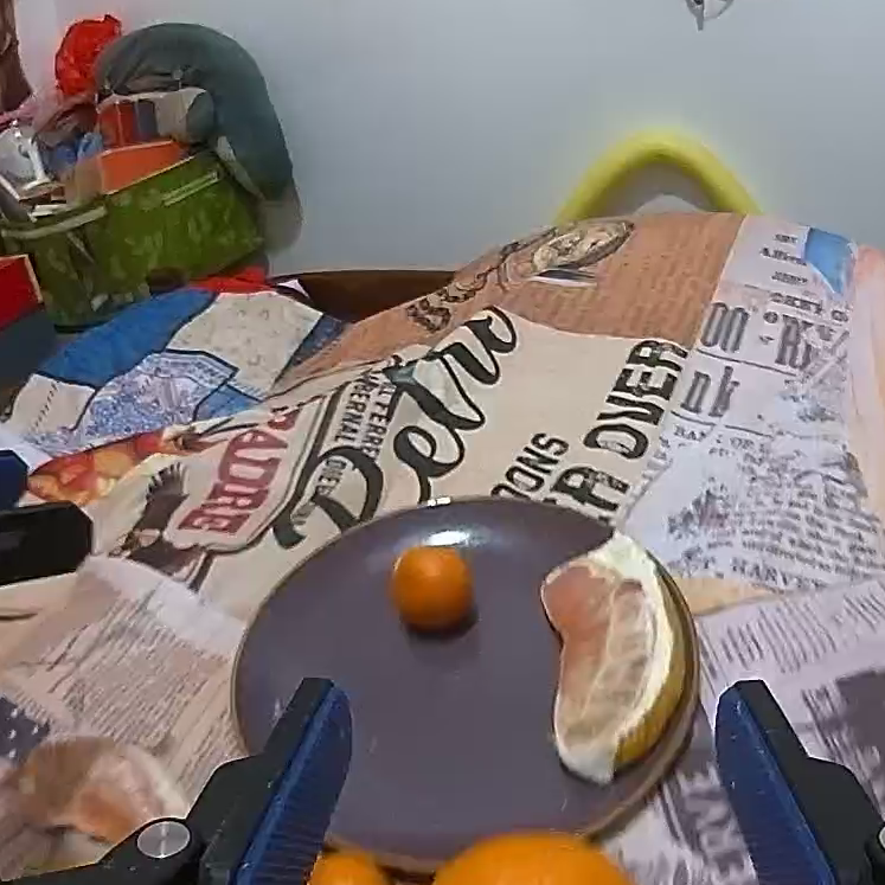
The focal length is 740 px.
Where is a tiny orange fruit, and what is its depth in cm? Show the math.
Pixel: (428, 574)
Edge pixels: (431, 545), (431, 632)
Apparent span = 632 - 545 = 87 px
Physical span ≈ 3.8 cm
Distance = focal length · physical span / apparent span = 740 · 3.8 / 87 = 32.3 cm
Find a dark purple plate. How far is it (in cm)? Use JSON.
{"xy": [454, 750], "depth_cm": 27.6}
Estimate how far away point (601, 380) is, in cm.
49.8
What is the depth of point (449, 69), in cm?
131.1
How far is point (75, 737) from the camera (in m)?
0.25
